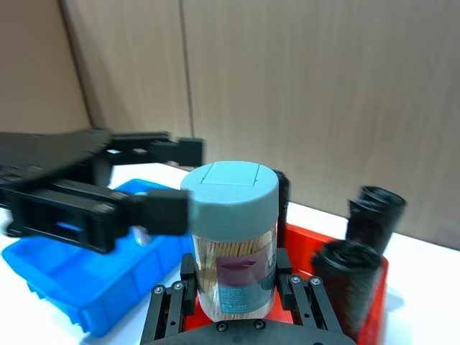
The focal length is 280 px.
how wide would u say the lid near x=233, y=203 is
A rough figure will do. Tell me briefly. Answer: 38 mm wide.
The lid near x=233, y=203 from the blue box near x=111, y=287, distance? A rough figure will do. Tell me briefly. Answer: 277 mm or so.
